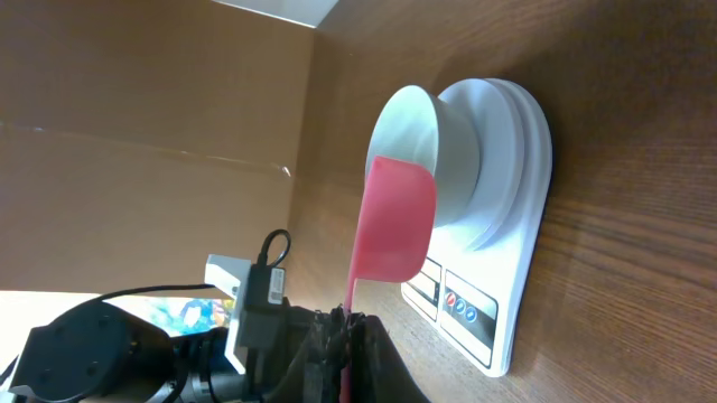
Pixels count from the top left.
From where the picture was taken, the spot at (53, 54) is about 0.87 m away.
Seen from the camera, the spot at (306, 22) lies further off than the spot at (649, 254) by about 0.82 m.
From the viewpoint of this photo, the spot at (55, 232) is 0.92 m away.
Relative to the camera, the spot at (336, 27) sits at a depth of 0.84 m.
